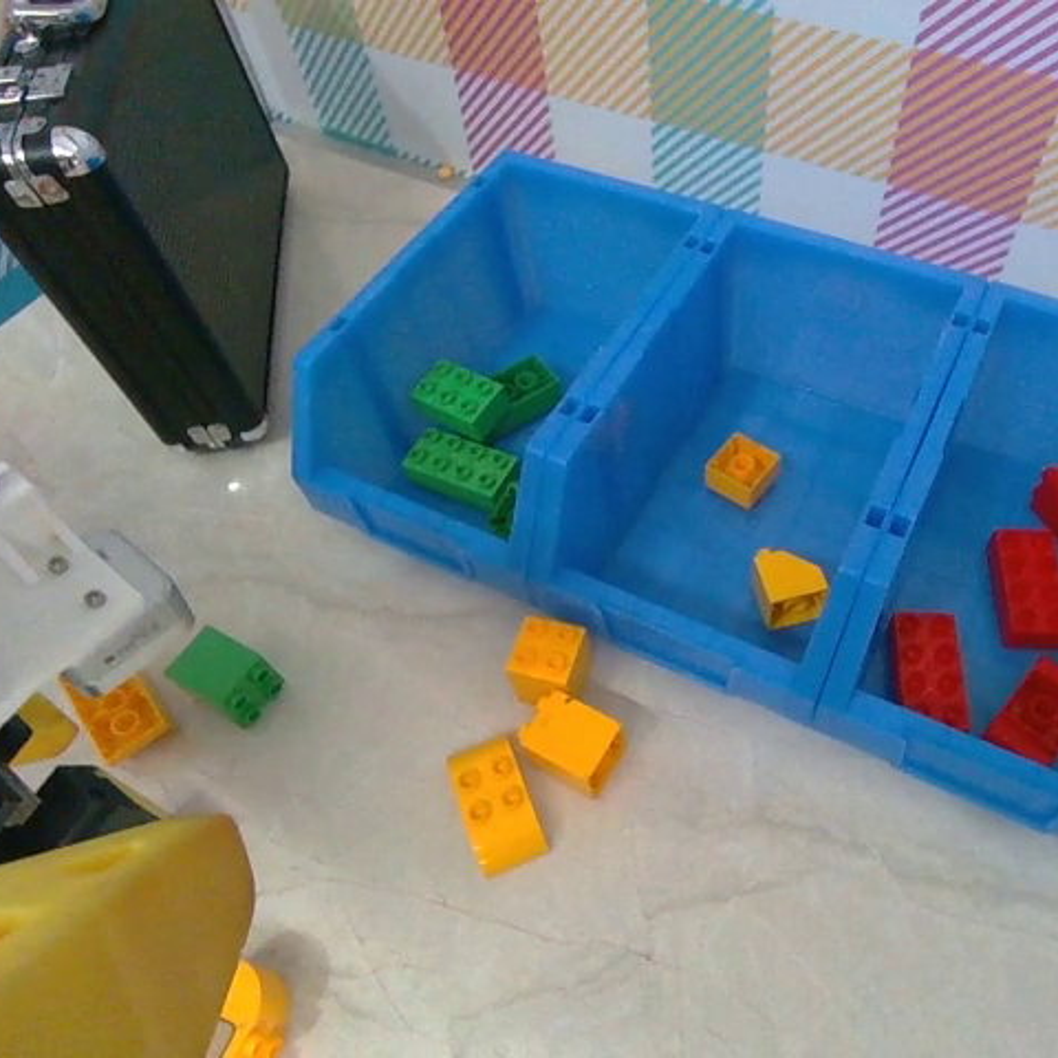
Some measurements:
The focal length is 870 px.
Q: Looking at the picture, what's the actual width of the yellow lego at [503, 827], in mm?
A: 31 mm
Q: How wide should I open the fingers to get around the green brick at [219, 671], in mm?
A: 31 mm
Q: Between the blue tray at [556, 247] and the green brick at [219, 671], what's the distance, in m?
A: 0.326 m
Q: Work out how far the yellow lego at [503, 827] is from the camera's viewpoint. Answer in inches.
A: 15.7 in
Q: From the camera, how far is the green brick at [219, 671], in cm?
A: 43.3 cm
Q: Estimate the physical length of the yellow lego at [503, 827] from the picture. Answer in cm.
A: 5.7 cm
